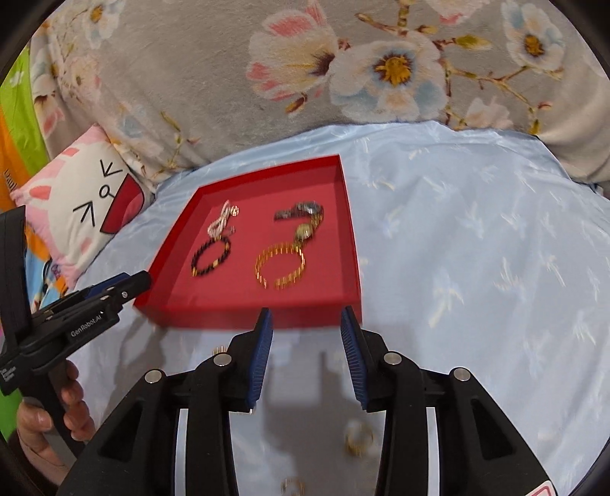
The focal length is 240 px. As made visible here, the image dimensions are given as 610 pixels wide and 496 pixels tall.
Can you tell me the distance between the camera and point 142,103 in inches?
13.90

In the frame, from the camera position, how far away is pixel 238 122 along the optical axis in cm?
42.8

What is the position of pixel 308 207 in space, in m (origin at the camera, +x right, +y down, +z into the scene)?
(0.003, -0.064, 0.304)

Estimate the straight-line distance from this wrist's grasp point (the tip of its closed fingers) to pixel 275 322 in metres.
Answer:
0.075

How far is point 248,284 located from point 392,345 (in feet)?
0.537

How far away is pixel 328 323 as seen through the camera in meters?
0.194

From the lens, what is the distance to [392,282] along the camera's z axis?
0.712 ft

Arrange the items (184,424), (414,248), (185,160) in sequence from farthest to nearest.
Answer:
(185,160), (414,248), (184,424)

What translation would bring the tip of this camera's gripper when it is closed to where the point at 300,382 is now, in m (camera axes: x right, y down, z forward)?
(-0.006, 0.066, 0.045)

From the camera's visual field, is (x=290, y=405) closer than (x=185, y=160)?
Yes

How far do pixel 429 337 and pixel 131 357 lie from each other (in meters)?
0.332

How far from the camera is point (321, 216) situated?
0.300 m

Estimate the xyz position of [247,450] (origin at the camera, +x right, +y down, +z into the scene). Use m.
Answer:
(-0.047, 0.155, 0.137)

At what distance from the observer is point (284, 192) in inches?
14.42

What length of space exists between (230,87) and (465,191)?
0.442 metres

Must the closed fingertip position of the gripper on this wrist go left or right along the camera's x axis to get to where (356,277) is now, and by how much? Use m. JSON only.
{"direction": "right", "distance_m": 0.036}

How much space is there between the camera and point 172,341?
224 mm

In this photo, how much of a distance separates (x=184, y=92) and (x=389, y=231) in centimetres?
47.4

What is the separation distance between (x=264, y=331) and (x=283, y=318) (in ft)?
0.304

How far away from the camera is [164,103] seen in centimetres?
36.7

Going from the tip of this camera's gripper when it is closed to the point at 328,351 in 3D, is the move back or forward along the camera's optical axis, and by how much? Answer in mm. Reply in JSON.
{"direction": "forward", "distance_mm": 59}

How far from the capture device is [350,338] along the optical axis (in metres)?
0.095

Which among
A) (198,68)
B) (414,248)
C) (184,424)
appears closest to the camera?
(184,424)

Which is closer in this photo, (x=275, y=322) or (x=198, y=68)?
(x=275, y=322)

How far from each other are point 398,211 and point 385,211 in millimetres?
17

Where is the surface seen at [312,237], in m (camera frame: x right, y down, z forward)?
(0.007, -0.024, 0.284)

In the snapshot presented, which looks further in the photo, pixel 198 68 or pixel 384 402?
pixel 198 68
